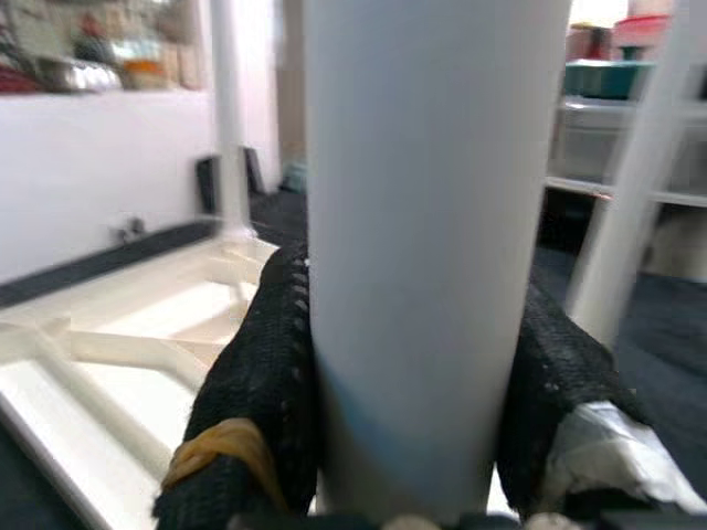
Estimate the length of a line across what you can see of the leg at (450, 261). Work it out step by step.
Real size ~ 3.0 cm
Edges: (309, 261), (530, 261)
Size in pixels = 530 - 309 = 221 px
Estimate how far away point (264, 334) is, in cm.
6.3
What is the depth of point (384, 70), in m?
0.05
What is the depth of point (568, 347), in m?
0.06
